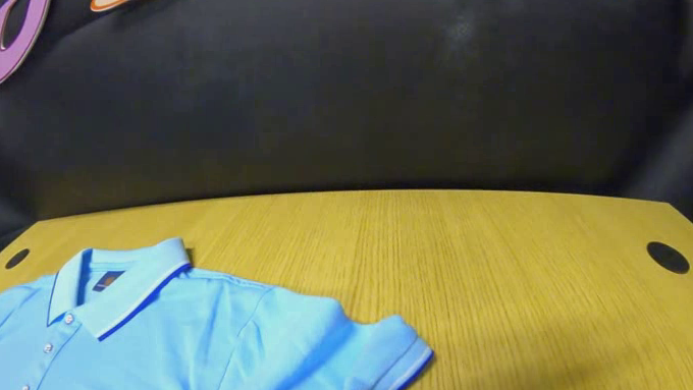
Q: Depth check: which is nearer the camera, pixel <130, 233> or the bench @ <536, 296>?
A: the bench @ <536, 296>
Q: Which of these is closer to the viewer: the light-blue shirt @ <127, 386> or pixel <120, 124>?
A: the light-blue shirt @ <127, 386>
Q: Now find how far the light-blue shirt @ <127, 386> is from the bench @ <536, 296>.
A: 288 mm
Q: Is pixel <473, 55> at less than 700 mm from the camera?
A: yes
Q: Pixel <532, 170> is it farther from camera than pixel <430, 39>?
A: yes
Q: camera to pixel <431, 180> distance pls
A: 379 mm
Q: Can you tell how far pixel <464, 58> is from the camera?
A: 304 mm
